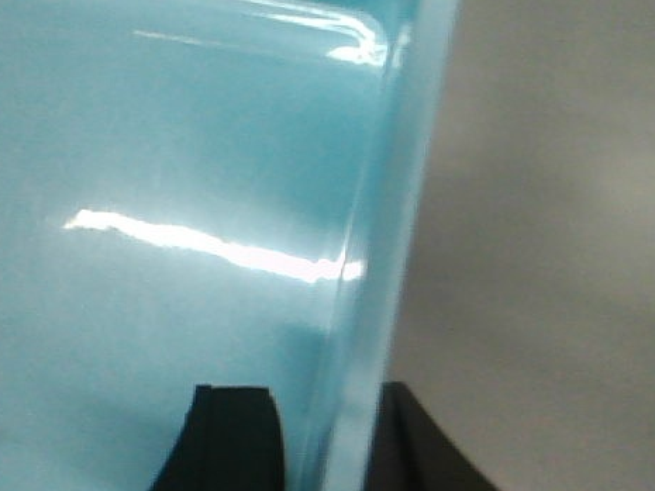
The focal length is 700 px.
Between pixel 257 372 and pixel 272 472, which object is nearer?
pixel 272 472

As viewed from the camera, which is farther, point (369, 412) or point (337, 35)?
point (337, 35)

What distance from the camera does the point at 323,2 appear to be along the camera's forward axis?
7.33 inches

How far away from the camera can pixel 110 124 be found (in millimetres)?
186

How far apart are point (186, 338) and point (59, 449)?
4.3 centimetres

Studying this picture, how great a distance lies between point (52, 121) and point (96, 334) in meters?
0.059

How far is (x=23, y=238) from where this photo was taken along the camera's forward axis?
182 millimetres

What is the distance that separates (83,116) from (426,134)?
13.8 centimetres

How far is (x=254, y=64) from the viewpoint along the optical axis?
190 mm

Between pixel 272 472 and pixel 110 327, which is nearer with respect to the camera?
pixel 272 472

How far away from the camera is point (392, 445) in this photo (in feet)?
0.317

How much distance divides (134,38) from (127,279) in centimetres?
6.6

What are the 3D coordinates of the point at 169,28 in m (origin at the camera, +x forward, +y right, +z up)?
(0.190, -0.043, 0.059)

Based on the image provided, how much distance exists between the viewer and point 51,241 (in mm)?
182

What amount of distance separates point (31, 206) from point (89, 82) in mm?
37

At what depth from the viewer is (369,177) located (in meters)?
0.190

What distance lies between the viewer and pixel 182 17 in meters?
0.190

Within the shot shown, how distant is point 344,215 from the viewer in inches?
7.45

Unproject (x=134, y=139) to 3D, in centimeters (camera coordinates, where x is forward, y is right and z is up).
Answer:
(18.6, -5.1, 2.8)

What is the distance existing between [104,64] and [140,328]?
0.072 metres

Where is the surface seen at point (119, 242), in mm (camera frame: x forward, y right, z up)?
(183, -55, 1)
